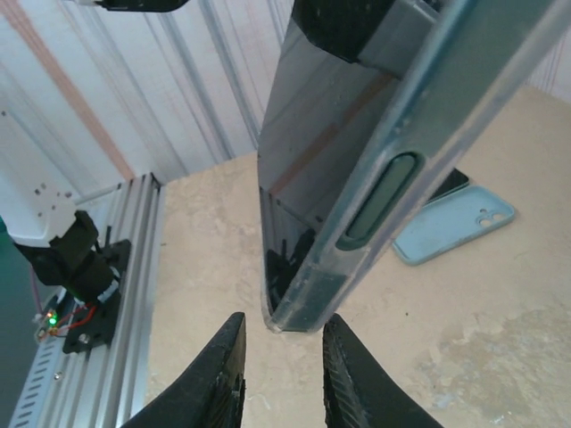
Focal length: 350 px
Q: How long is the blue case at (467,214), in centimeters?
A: Around 15.3 centimeters.
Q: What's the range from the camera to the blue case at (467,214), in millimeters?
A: Around 450 millimeters.
